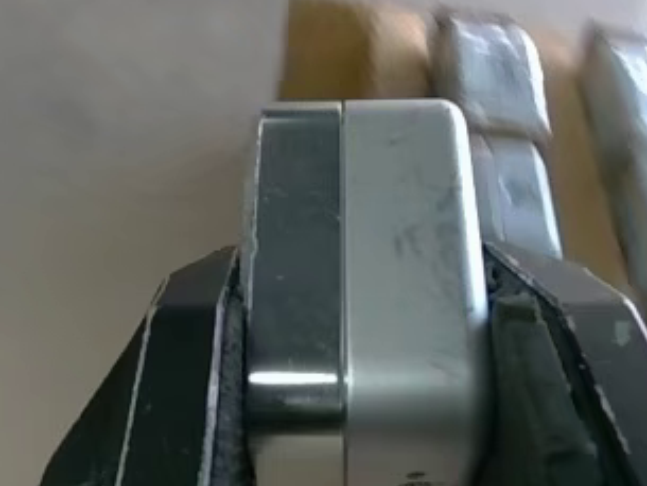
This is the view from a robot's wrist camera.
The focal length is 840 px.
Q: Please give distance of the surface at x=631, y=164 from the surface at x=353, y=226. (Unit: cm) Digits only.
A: 12.8
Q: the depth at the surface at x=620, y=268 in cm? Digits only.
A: 18.3
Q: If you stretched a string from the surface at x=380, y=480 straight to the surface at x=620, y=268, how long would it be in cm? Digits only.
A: 11.9
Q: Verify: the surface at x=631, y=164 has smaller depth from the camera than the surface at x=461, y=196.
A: No
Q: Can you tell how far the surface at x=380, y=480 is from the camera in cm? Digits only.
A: 8.1
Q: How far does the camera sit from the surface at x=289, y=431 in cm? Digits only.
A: 7.6
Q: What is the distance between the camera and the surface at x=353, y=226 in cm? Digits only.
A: 8.6
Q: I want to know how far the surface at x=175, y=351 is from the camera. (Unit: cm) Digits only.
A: 7.0
